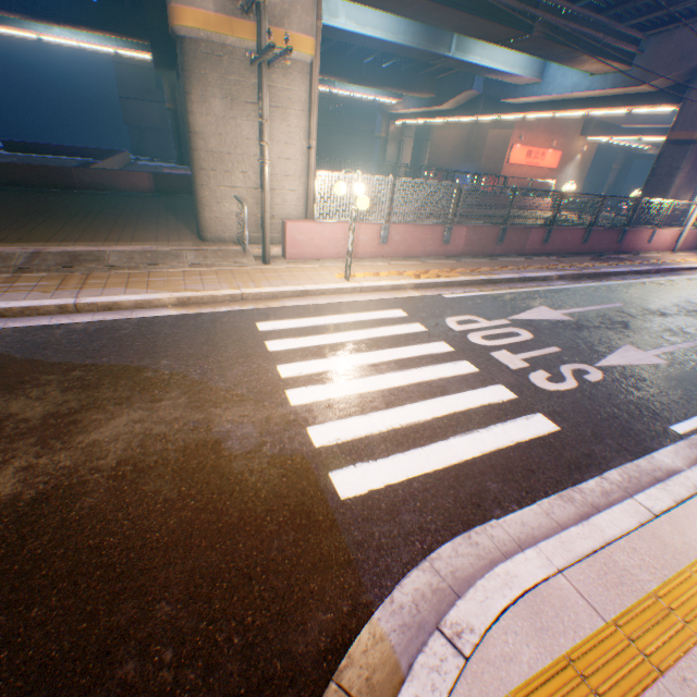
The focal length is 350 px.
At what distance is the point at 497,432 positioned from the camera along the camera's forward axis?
444 cm

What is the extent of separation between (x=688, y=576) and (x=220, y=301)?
741 centimetres

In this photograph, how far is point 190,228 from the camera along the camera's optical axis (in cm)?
1114

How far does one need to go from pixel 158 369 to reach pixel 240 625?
141 inches

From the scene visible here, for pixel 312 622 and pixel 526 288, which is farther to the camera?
pixel 526 288

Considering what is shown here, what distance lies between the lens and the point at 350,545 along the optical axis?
2.99 meters

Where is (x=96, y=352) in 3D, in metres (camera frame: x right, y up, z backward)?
(-3.75, -0.06, -5.19)

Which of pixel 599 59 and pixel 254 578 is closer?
pixel 254 578

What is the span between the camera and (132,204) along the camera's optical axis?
13.9 metres

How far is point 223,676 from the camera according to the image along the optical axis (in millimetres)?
2176

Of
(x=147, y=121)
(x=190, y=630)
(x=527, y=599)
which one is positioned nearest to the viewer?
(x=190, y=630)

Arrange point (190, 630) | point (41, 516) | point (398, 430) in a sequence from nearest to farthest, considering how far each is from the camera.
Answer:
point (190, 630) < point (41, 516) < point (398, 430)

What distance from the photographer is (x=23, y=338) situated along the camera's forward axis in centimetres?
534

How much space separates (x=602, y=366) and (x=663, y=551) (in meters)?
4.10

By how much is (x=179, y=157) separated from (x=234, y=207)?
101 feet

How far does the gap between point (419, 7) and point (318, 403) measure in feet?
54.1

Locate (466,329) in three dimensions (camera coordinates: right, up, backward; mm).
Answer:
(2437, 393, -7188)

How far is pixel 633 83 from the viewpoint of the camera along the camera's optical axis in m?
17.7

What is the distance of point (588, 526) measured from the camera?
312cm

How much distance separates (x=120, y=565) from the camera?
2.68 meters

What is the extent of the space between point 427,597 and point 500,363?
14.1 ft

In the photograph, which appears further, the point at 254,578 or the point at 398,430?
the point at 398,430

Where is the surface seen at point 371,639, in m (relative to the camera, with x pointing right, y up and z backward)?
(0.16, -2.01, -2.40)
